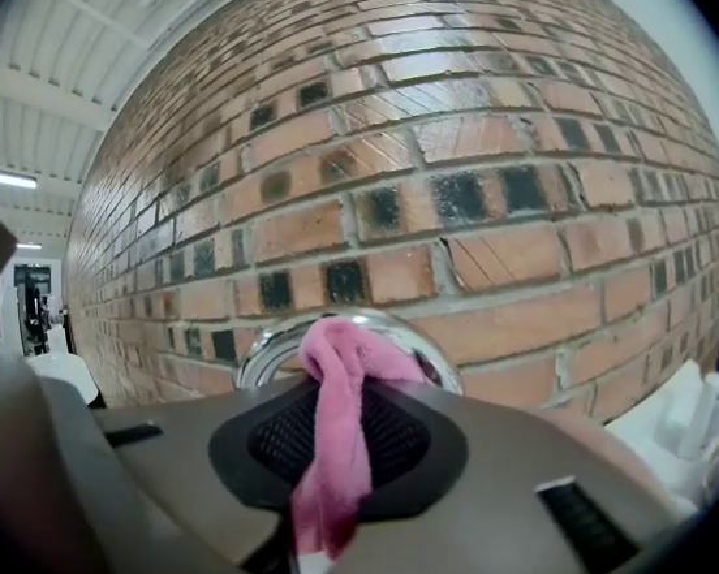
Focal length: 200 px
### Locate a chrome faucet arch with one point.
<263, 345>

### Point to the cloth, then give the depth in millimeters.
<338, 408>, 93 mm

